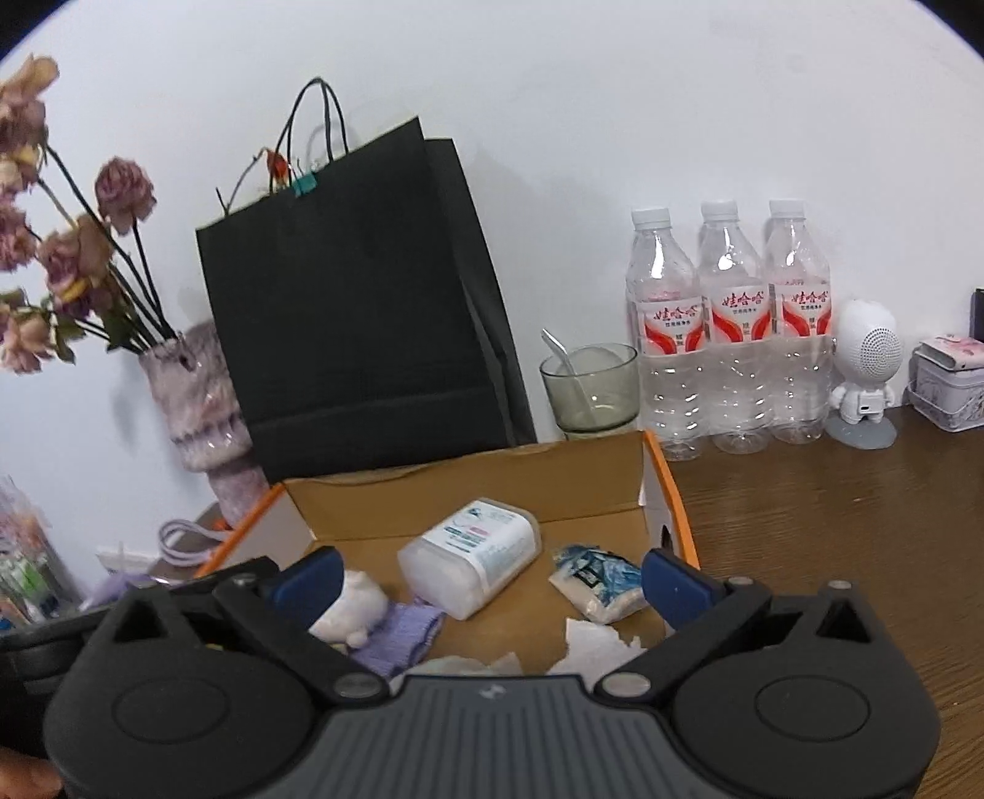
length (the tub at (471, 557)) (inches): 4
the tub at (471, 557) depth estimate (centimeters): 28
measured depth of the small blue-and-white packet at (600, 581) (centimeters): 27
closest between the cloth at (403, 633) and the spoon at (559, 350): cloth
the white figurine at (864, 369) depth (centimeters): 31
